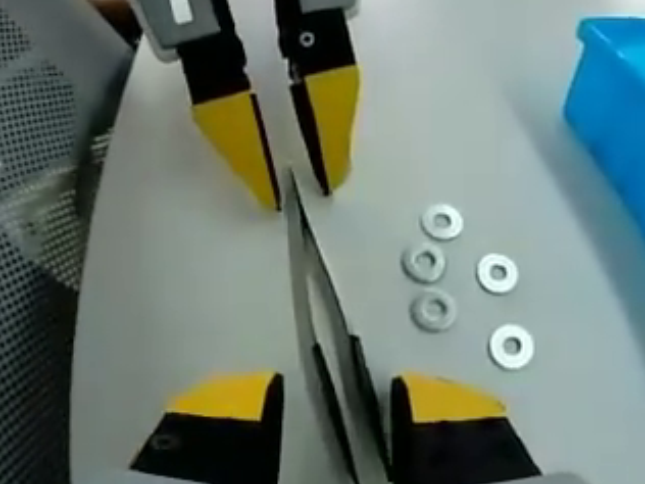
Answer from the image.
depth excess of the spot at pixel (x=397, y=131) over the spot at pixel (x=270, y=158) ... 0.037 metres
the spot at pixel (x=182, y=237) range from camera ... 0.167 metres
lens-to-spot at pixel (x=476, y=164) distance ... 0.178 metres
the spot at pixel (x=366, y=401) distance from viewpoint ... 0.130 metres
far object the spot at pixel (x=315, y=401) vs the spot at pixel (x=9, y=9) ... the spot at pixel (x=9, y=9)
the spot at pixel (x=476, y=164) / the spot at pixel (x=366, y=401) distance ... 0.111 metres
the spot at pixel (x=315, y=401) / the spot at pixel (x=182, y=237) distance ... 0.082 metres
